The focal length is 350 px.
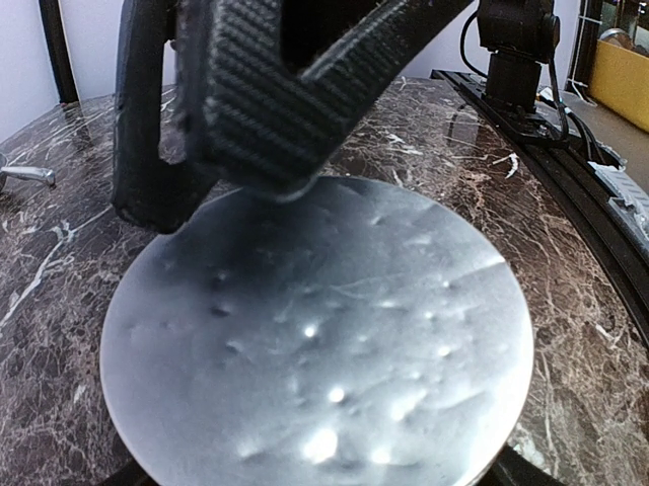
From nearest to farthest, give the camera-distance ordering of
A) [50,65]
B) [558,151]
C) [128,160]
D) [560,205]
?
[128,160]
[560,205]
[558,151]
[50,65]

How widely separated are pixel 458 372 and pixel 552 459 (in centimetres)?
8.8

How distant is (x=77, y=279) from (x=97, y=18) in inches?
24.48

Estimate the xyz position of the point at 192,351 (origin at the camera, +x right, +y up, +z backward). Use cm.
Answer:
(-2.1, -1.8, -5.4)

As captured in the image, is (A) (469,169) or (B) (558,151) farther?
(B) (558,151)

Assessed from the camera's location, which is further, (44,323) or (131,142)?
(44,323)

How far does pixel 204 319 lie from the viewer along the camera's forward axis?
59mm

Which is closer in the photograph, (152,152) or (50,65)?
(152,152)

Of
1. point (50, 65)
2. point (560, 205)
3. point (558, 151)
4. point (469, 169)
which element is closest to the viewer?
point (560, 205)

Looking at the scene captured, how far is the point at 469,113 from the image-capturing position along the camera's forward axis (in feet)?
1.12

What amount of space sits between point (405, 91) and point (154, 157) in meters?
0.40

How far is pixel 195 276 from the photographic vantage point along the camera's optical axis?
0.07m

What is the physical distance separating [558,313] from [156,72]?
181 millimetres

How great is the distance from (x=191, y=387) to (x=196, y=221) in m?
0.04

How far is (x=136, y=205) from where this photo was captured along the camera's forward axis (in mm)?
68

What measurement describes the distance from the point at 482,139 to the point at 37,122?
2.196 ft

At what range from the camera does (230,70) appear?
3.3cm

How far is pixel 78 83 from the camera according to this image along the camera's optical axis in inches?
22.15

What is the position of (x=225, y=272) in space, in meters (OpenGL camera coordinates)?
(-0.018, -0.006, -0.067)

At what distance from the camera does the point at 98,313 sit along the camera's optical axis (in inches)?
5.57

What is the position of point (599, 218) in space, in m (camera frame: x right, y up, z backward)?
(0.202, 0.019, -0.191)

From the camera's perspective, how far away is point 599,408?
95 millimetres

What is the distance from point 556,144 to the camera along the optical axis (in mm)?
278
